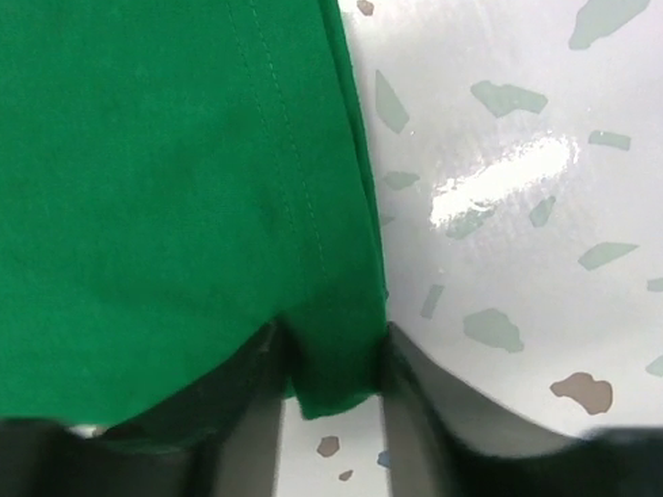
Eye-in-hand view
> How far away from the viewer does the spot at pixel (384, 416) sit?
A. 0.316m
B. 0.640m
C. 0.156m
C.
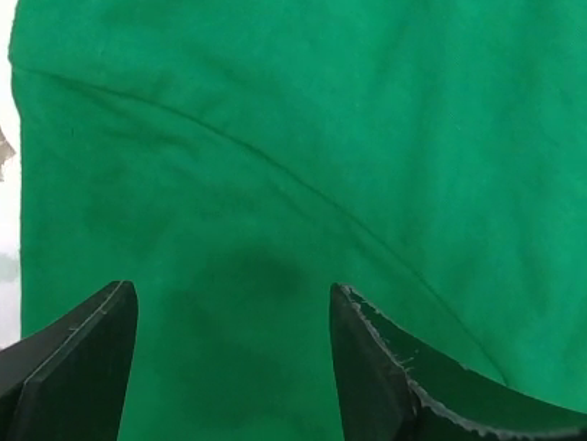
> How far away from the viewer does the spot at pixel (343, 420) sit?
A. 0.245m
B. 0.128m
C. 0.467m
B.
